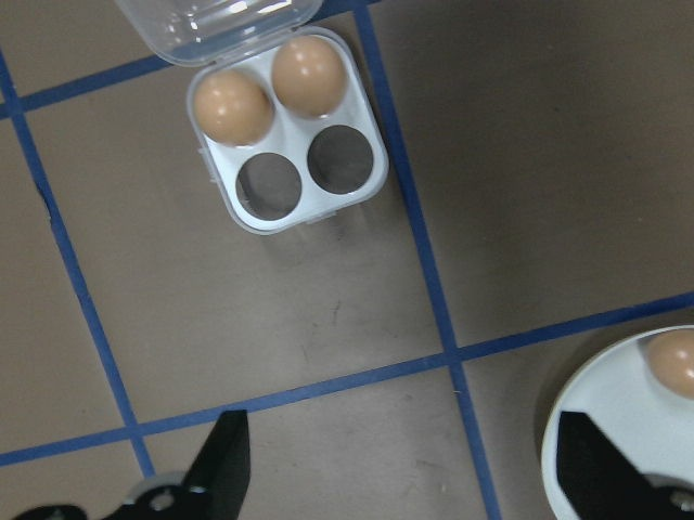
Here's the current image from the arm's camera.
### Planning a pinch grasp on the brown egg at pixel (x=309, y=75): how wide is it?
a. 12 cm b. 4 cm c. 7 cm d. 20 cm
b. 4 cm

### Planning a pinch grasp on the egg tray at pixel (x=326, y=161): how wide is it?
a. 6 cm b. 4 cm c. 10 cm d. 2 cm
c. 10 cm

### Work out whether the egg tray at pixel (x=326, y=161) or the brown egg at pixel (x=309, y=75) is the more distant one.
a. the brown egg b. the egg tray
b. the egg tray

